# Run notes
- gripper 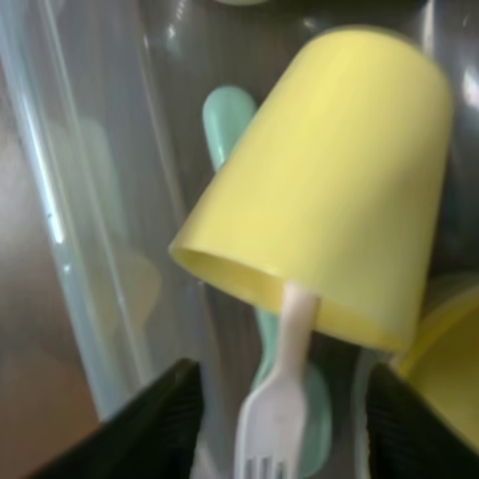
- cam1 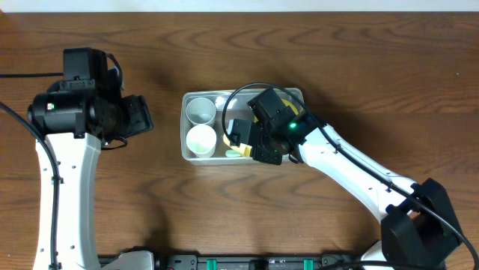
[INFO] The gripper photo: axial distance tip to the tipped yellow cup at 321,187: 0.029 m
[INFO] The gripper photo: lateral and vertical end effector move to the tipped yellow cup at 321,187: right 0.010 m; up 0.039 m
